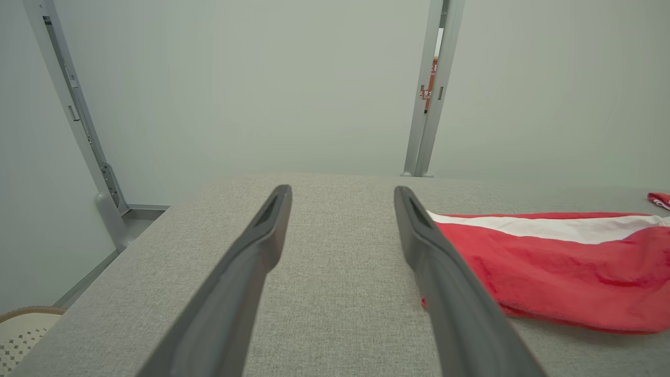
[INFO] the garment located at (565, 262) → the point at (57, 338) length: 49.4 centimetres.
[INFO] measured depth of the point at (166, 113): 74.0 centimetres.
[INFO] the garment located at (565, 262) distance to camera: 25.1 centimetres.
